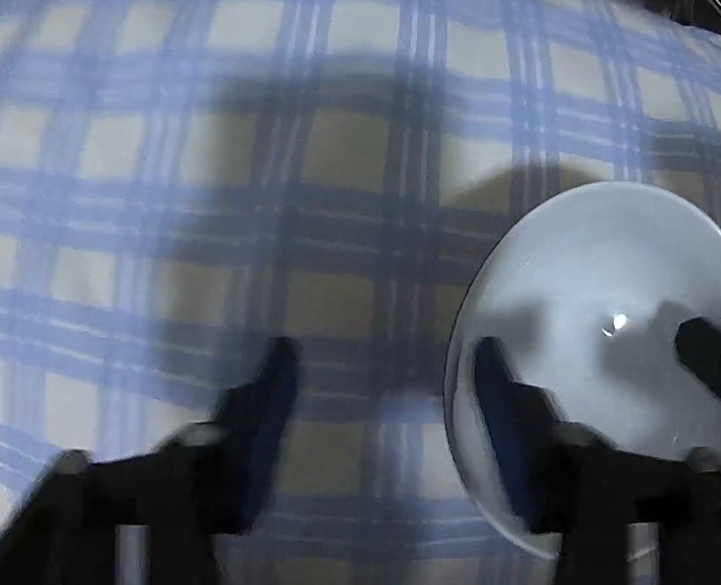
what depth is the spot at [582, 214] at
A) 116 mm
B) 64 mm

A

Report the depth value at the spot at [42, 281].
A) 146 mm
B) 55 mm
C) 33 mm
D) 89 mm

A

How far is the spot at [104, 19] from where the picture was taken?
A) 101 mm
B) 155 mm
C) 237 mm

B

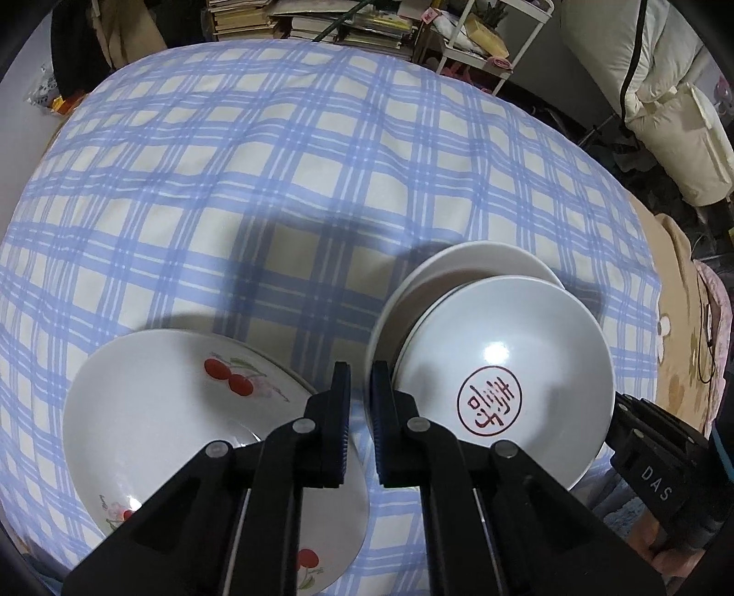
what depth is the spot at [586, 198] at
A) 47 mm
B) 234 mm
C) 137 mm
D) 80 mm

B

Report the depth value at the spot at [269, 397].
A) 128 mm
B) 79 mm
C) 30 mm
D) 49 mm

A

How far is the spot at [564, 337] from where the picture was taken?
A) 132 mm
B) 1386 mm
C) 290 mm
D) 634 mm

A

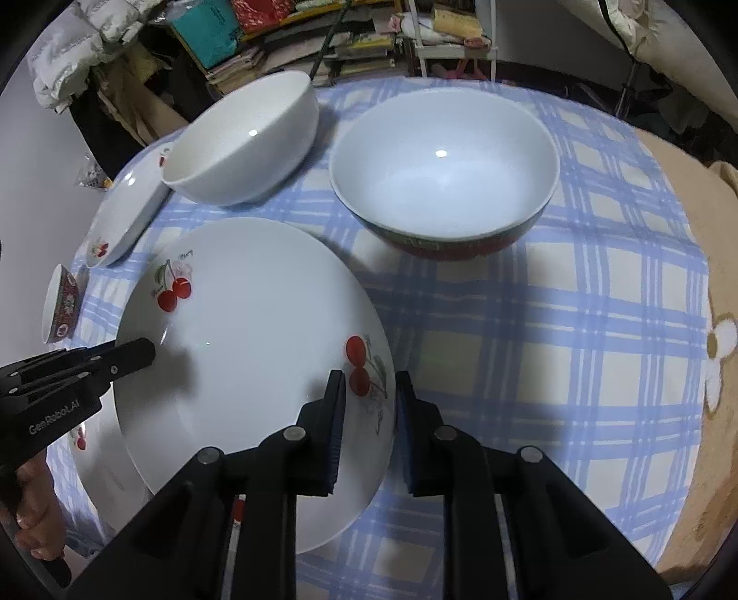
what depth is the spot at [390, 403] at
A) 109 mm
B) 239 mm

A

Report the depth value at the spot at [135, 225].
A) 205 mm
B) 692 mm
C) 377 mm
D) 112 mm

A

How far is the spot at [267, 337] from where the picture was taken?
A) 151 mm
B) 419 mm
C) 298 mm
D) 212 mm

A

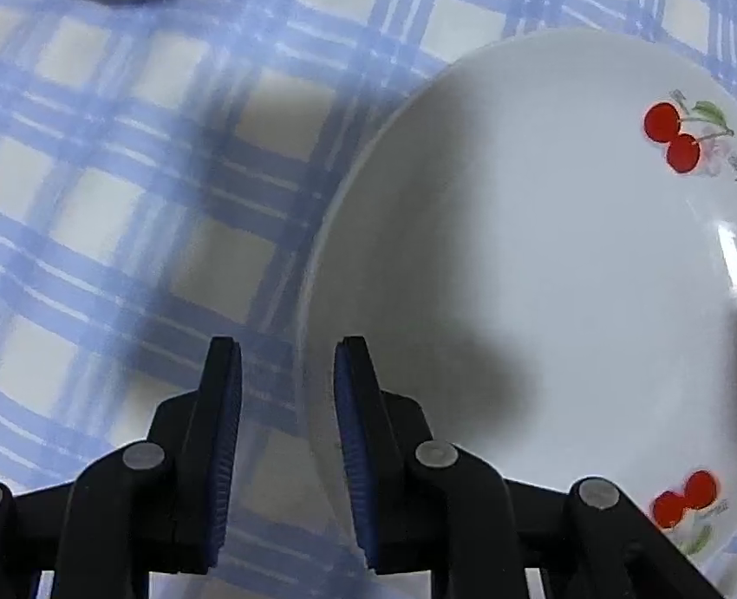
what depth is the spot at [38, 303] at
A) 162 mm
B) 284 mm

A

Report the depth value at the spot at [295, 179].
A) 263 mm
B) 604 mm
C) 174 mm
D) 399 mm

C

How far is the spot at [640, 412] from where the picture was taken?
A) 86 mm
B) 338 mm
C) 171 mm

C

